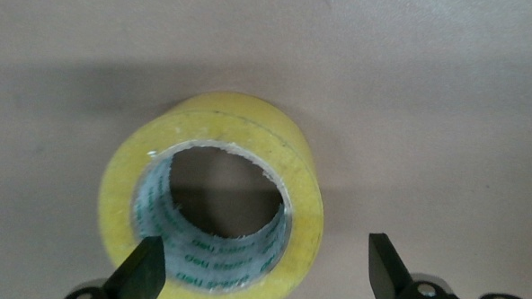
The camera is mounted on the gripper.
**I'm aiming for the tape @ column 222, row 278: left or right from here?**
left

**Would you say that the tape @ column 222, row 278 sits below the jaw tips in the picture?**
yes

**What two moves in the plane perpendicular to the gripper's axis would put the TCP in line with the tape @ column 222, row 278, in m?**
left by 0.024, then down by 0.027

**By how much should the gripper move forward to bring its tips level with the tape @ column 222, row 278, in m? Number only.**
0.013

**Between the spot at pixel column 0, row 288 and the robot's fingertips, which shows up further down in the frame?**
the spot at pixel column 0, row 288

